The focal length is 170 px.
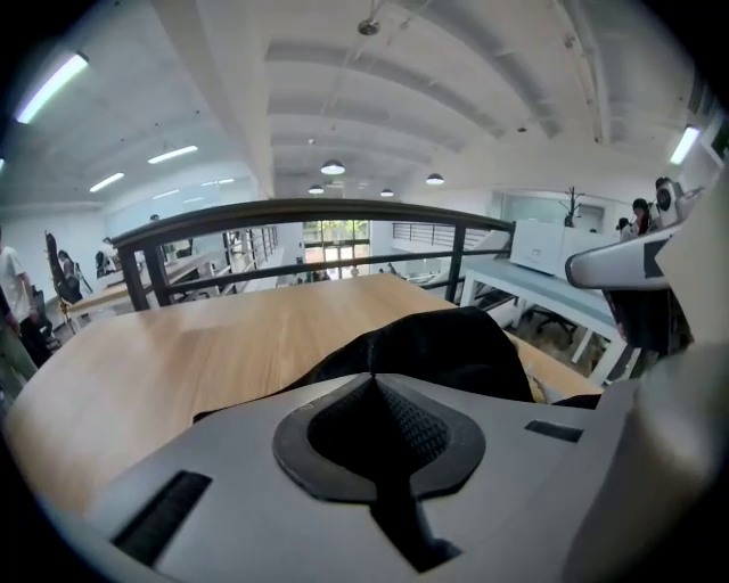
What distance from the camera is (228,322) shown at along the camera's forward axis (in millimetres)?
290

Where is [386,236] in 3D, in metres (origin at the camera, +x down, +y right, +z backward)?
(-2.428, 0.804, -7.614)

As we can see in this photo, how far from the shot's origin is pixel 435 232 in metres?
6.083

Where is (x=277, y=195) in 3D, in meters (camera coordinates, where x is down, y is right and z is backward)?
(-3.350, -3.240, -5.259)

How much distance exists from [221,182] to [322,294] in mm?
5538

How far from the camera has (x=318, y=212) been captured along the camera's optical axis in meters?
0.534

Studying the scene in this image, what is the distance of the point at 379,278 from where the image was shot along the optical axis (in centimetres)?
56.8

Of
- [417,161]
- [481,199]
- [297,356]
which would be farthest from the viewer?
[417,161]

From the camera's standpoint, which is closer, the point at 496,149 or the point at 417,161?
the point at 496,149

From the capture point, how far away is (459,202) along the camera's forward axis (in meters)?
4.974

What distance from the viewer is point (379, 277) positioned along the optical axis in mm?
583

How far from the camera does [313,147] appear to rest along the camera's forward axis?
4.029 meters

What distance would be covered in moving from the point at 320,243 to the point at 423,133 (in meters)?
5.042

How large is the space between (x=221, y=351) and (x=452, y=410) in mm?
311

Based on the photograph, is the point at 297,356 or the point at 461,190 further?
the point at 461,190

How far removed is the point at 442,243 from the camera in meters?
5.987

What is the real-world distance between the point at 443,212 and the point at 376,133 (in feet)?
15.749

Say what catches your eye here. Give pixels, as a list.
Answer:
- black fabric (445,342)
